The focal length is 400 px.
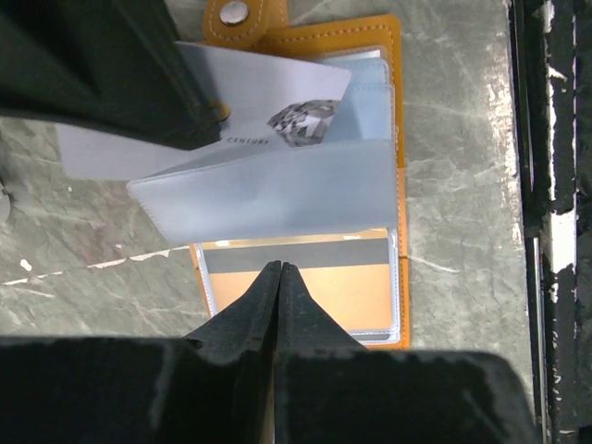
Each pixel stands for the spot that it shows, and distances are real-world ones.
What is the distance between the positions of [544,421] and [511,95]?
181 mm

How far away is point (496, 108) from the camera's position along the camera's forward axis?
15.6 cm

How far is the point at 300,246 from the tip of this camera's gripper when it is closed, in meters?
0.035

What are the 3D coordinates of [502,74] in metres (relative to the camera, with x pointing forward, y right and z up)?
(0.151, 0.079, 0.056)

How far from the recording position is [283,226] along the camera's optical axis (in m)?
0.137

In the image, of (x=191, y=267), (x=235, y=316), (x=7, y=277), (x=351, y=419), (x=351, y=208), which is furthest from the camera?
(x=7, y=277)

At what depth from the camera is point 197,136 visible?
0.122 metres

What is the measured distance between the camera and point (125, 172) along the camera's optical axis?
131 mm

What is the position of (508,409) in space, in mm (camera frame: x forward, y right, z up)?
(30, 16, -15)

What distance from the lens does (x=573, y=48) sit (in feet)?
0.473

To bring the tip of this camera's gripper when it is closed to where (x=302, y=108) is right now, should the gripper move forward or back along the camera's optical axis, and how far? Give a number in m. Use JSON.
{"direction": "back", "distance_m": 0.030}

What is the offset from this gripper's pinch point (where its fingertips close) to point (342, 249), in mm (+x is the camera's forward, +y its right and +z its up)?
(32, 26, 6)

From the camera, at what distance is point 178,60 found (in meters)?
0.102

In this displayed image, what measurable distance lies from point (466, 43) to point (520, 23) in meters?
0.019

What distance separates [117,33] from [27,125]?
0.129m

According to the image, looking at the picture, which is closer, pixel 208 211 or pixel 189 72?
pixel 189 72

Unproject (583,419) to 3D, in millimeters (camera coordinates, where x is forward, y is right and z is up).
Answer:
(212, 156, -107)

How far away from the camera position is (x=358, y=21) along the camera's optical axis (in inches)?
5.86

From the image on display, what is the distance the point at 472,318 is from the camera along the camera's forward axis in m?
0.197

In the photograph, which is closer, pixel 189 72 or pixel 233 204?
pixel 189 72

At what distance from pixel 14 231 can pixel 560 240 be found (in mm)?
271

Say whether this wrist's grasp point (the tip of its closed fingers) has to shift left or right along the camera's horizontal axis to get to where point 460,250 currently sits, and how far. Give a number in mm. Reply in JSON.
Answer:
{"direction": "right", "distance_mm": 81}

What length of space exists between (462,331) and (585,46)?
0.441 ft

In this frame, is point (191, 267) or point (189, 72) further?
point (191, 267)

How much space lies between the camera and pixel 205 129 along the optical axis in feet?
0.396

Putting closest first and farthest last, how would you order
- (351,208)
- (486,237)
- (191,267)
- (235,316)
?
(235,316)
(351,208)
(486,237)
(191,267)

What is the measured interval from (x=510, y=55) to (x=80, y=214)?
206 millimetres
